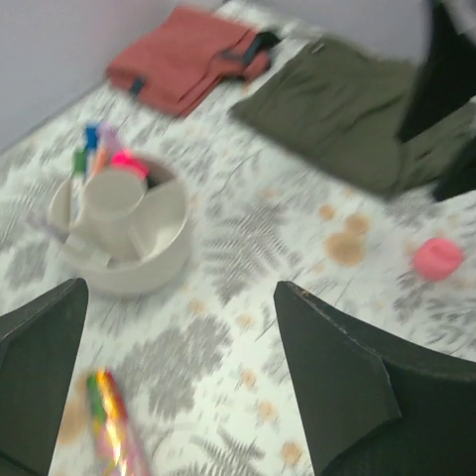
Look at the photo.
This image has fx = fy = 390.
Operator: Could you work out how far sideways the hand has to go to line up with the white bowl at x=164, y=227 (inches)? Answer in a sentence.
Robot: The lateral move that lines the hand up with the white bowl at x=164, y=227 is 0.9 inches to the left.
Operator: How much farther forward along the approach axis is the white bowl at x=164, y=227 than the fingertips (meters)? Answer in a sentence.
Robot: Along the tool axis, the white bowl at x=164, y=227 sits beyond the tool tip by 0.213 meters.
